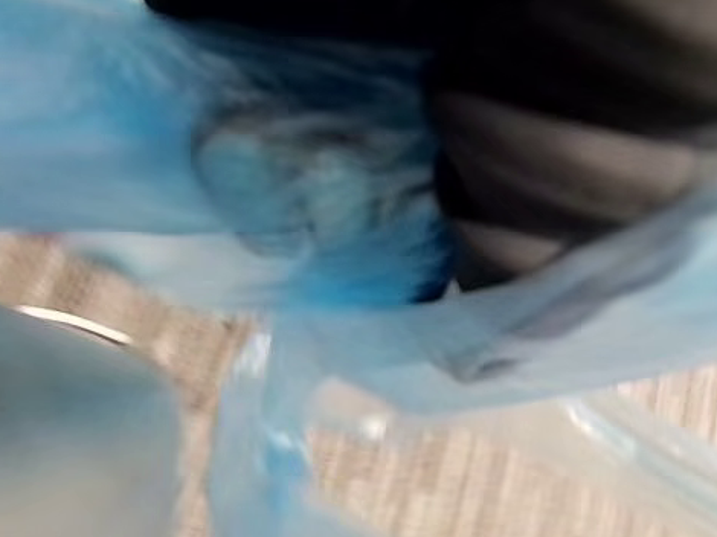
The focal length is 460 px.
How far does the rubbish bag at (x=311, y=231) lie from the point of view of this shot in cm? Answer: The rubbish bag at (x=311, y=231) sits about 10.5 centimetres away.
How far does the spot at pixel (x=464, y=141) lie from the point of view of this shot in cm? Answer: The spot at pixel (x=464, y=141) sits about 6.2 centimetres away.
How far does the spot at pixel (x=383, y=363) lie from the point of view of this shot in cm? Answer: The spot at pixel (x=383, y=363) sits about 12.4 centimetres away.
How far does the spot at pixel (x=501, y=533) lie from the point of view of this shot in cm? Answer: The spot at pixel (x=501, y=533) sits about 69.9 centimetres away.
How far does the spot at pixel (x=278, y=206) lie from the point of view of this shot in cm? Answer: The spot at pixel (x=278, y=206) sits about 10.6 centimetres away.
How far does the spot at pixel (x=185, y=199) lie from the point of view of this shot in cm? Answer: The spot at pixel (x=185, y=199) sits about 12.0 centimetres away.
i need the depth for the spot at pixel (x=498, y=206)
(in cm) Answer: I'd estimate 6.8 centimetres.
